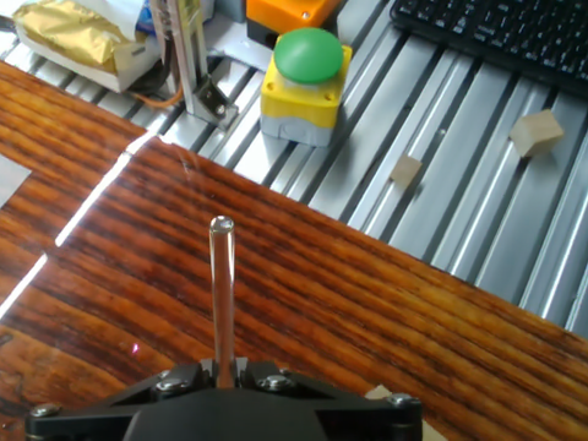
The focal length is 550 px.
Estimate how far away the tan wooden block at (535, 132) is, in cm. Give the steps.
Actual size ≈ 3.9 cm
Opposite edges: (526, 116), (546, 152)
Size in pixels = √((546 − 526)² + (152 − 116)²) = 41 px
Distance from the camera = focal length × actual size ÷ size in pixels = 550 × 3.9 ÷ 41 = 52.3 cm
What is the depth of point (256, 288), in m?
0.471
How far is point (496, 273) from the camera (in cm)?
47.4
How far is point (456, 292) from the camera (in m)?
0.466
